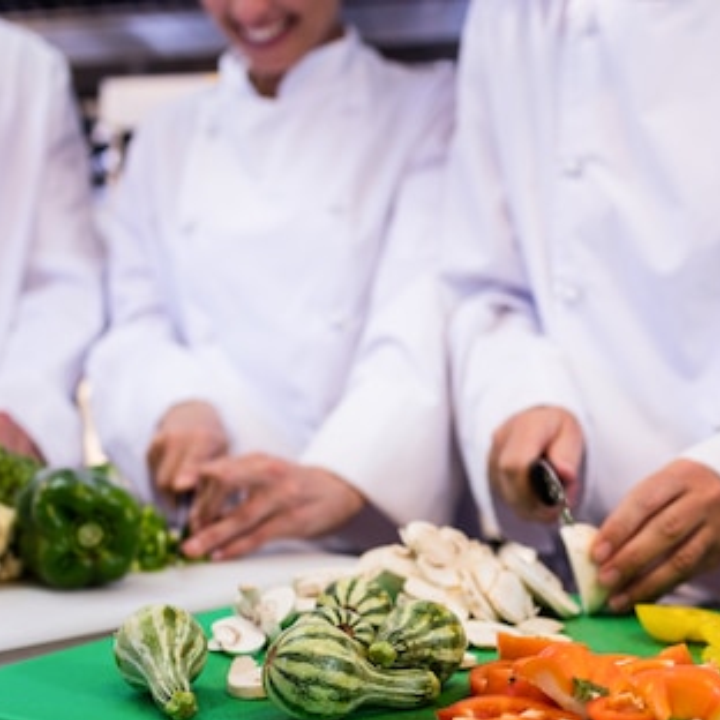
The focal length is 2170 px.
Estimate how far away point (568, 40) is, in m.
1.509
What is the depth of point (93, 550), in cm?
136.2
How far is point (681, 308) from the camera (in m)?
1.500
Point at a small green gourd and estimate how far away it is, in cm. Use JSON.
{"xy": [335, 677], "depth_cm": 100.6}
